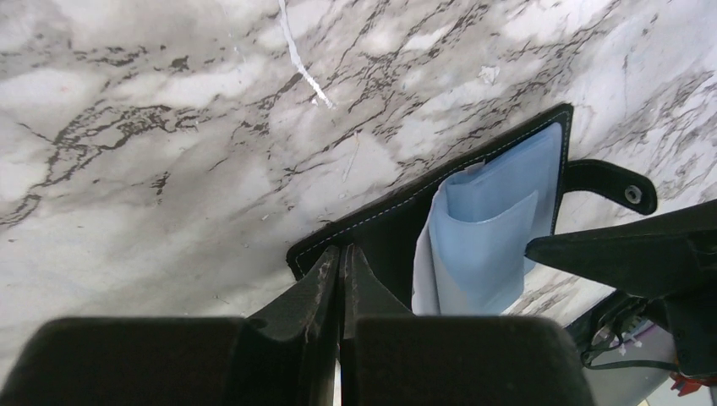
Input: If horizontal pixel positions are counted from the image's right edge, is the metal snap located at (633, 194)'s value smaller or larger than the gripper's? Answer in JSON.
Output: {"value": "smaller"}
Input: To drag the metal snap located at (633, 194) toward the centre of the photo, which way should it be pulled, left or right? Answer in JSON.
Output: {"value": "left"}
